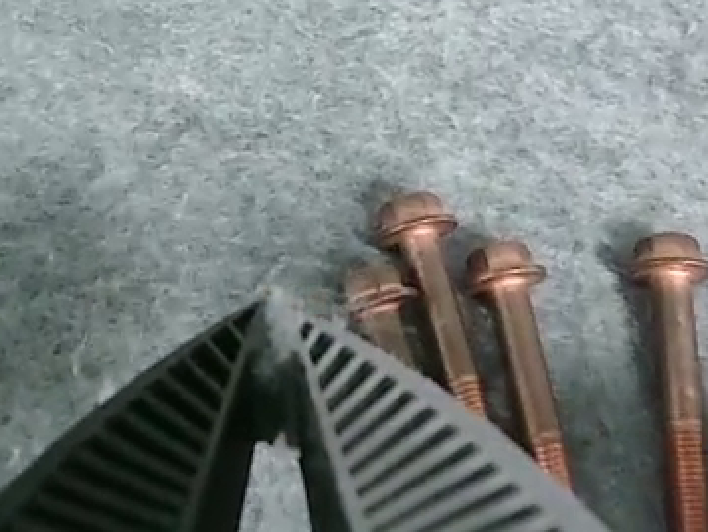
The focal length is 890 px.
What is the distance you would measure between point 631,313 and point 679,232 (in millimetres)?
29

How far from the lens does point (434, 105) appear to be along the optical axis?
246 mm

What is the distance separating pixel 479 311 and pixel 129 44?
117mm

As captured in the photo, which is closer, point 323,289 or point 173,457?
point 173,457

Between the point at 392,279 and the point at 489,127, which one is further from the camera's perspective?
the point at 489,127

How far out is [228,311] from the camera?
0.697 feet

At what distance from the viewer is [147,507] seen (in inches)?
3.57

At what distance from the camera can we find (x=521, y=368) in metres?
0.213

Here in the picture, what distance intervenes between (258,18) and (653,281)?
127 millimetres

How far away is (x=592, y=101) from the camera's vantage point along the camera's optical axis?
25.6cm

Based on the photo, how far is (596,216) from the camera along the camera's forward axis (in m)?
0.242

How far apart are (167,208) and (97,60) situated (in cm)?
4.8

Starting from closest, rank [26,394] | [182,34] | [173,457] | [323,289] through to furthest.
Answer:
[173,457]
[26,394]
[323,289]
[182,34]

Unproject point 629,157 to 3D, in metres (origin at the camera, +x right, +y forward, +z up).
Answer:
(0.077, 0.251, 0.030)

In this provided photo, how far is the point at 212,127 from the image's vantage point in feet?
0.759

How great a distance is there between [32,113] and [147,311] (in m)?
0.062

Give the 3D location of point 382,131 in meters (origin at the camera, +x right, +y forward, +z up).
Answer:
(0.008, 0.240, 0.036)

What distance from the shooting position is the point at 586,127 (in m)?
0.252

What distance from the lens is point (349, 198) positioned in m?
0.231

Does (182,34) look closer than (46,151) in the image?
No

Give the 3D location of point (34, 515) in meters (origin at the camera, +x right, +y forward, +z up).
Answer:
(-0.031, 0.088, -0.024)

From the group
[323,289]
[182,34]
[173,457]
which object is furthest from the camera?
[182,34]

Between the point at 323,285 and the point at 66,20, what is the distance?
0.102 m
